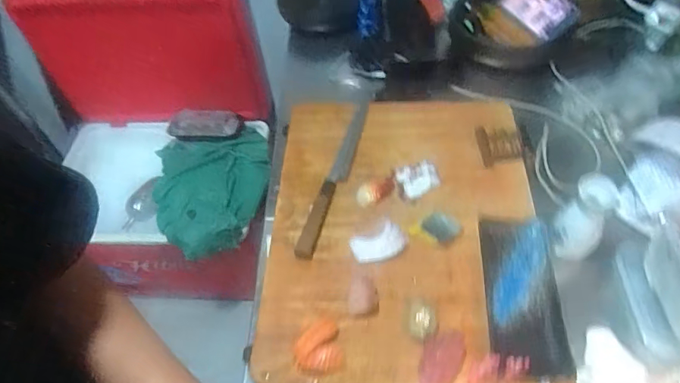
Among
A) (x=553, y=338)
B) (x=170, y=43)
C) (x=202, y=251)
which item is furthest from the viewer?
(x=170, y=43)

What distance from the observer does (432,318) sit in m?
0.557

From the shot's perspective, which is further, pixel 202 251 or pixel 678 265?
pixel 202 251

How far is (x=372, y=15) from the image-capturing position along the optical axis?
3.168 feet

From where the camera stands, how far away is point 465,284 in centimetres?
59.2

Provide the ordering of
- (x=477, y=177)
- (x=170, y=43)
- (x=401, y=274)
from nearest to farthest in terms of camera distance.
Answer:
(x=401, y=274) < (x=477, y=177) < (x=170, y=43)

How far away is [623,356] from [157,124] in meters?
1.344

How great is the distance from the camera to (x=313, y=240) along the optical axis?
651 millimetres

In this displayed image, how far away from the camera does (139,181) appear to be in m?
1.442

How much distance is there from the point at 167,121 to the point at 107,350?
3.926 feet

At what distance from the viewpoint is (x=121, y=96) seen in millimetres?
1505

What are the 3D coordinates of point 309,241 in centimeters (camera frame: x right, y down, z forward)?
(-4.3, 7.1, 64.7)

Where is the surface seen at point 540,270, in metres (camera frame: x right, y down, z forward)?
(0.252, 0.100, 0.577)

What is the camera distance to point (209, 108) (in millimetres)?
1420

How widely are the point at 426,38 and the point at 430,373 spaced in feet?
2.323

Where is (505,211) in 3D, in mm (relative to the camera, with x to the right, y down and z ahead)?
(249, 30, 697)

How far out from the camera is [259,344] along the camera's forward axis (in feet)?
1.855

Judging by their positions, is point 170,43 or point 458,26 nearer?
point 458,26

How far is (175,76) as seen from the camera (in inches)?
54.65

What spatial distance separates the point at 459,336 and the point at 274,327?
0.744 feet

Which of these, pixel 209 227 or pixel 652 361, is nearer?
pixel 652 361

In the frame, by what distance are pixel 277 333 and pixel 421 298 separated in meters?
0.187

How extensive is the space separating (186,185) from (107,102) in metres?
0.509
